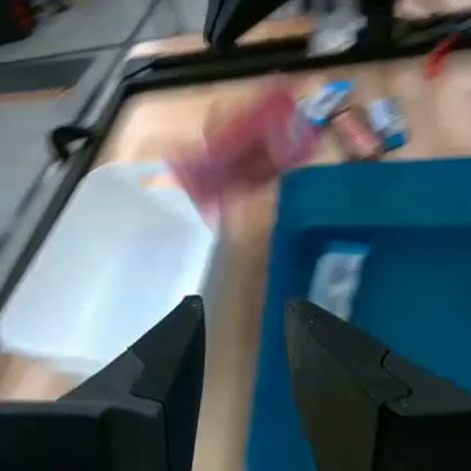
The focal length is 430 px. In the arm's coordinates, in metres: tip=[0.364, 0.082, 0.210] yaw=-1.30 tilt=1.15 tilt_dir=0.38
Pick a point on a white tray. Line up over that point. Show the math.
White tray: pixel (113, 276)
Going straight down, the gripper lands: below the picture
Gap right in the picture ~ -0.152 m
Gap up in the picture ~ 0.202 m
Picture right, in the arm's axes = (cos(yaw), sin(yaw)) = (cos(-1.30), sin(-1.30)) = (0.267, -0.964)
Picture up, in the arm's axes = (-sin(yaw), cos(yaw)) = (0.964, 0.267)
Move = gap right * picture right + gap up * picture up = -0.152 * (0.267, -0.964) + 0.202 * (0.964, 0.267) = (0.154, 0.200) m
Target = tip + move = (0.364, 0.082) + (0.154, 0.200) = (0.518, 0.282) m
Distance to move = sqrt(0.154**2 + 0.200**2) = 0.252 m
Lined up to begin with (within 0.02 m)? 0.252 >= 0.02, so no
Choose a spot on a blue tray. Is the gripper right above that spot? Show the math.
Blue tray: pixel (412, 249)
Going straight down, the gripper lands: below the picture
Gap right in the picture ~ 0.119 m
Gap up in the picture ~ 0.185 m
Picture right, in the arm's axes = (cos(yaw), sin(yaw)) = (cos(-1.30), sin(-1.30)) = (0.267, -0.964)
Picture up, in the arm's axes = (-sin(yaw), cos(yaw)) = (0.964, 0.267)
Move = gap right * picture right + gap up * picture up = 0.119 * (0.267, -0.964) + 0.185 * (0.964, 0.267) = (0.210, -0.065) m
Target = tip + move = (0.364, 0.082) + (0.210, -0.065) = (0.574, 0.017) m
Distance to move = sqrt(0.210**2 + (-0.065)**2) = 0.220 m
Lined up (within 0.02 m)? 0.220 >= 0.02, so no
